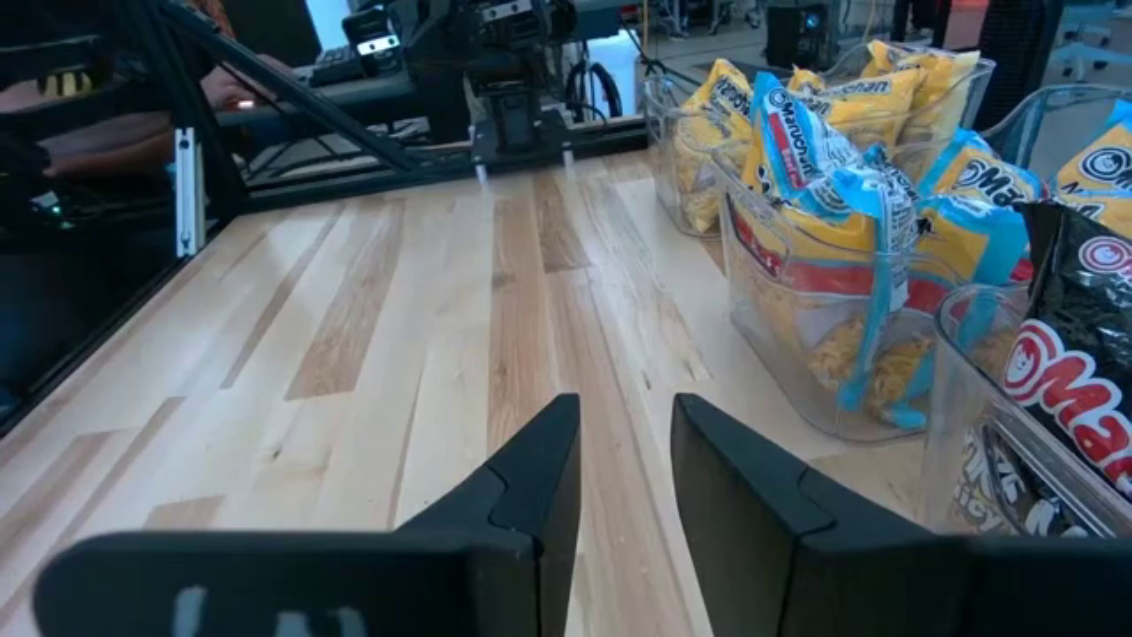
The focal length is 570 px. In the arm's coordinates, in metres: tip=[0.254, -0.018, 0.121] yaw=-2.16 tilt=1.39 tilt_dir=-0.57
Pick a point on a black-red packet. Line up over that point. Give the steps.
Black-red packet: pixel (1067, 377)
Where the gripper would land: below the picture
Offset right in the picture ≈ 0.099 m
Offset up in the picture ≈ 0.019 m
Picture right, in the arm's axes = (cos(yaw), sin(yaw)) = (cos(-2.16), sin(-2.16)) = (-0.556, -0.831)
Picture up, in the arm's axes = (-sin(yaw), cos(yaw)) = (0.831, -0.556)
Move = offset right * picture right + offset up * picture up = 0.099 * (-0.556, -0.831) + 0.019 * (0.831, -0.556) = (-0.039, -0.093) m
Target = tip + move = (0.254, -0.018) + (-0.039, -0.093) = (0.215, -0.111) m
Distance to move = sqrt((-0.039)^2 + (-0.093)^2) = 0.101 m
Lined up before moving (within 0.02 m)? 0.101 >= 0.02, so no
